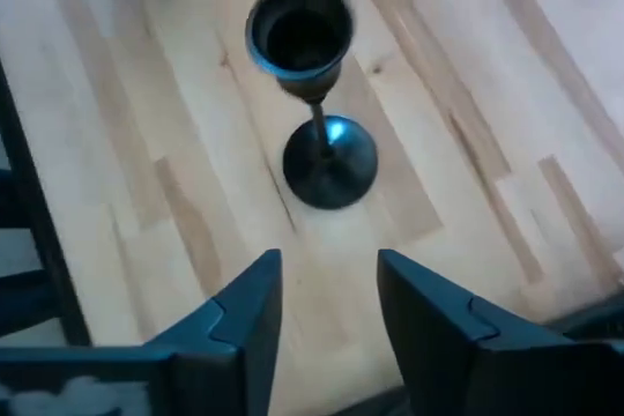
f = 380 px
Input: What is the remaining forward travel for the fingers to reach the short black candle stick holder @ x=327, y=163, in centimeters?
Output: 17 centimeters or so.
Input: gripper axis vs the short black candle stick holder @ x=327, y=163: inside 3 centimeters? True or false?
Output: true
